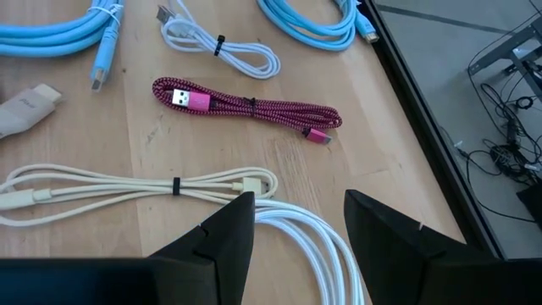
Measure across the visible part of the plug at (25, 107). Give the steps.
True span ≈ 2.1 cm
Edge pixels: (17, 95), (35, 123)
Span in the image = √((35 - 17)² + (123 - 95)²) = 33 px
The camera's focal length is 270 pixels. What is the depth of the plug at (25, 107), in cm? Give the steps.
Depth = focal length × true span / span in the image = 270 × 2.1 / 33 = 17.2 cm
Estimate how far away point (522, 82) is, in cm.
262.3
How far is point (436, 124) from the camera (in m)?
0.32
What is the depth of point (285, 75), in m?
0.28
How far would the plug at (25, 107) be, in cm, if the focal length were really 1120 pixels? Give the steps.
Depth = focal length × true span / span in the image = 1120 × 2.1 / 33 = 71.3 cm
